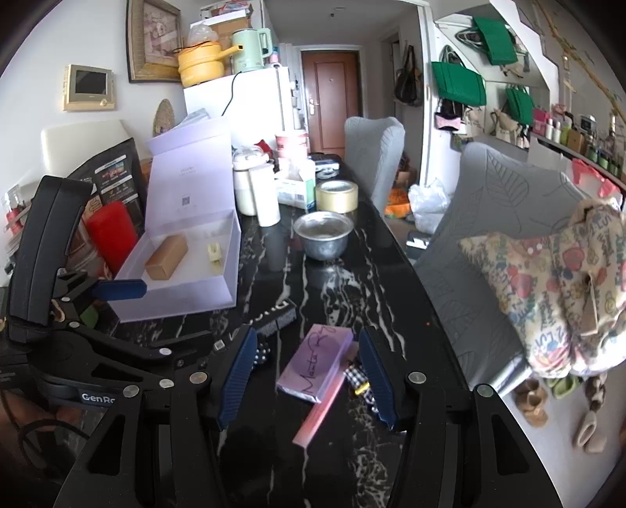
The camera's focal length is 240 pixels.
Operator: Depth check: which is nearer the camera, the surface at (254, 463) or the tan rectangular box at (166, 256)? Answer in a sentence.
Robot: The closer one is the surface at (254, 463).
Operator: Find which of the surface at (274, 99) and the surface at (240, 387) lies farther from the camera. Answer in a sentence.
Robot: It's the surface at (274, 99).
Operator: Locate a purple flat box with one point.
Robot: (315, 361)
